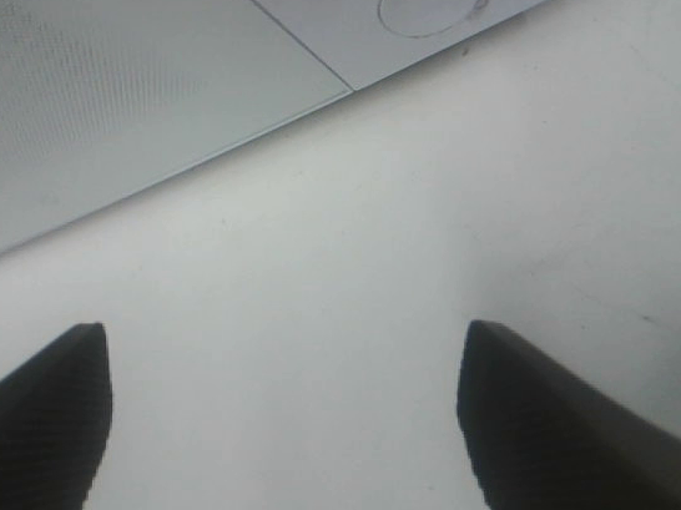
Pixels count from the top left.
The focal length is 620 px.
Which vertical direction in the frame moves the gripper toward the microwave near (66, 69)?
up
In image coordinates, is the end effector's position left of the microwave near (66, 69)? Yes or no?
no
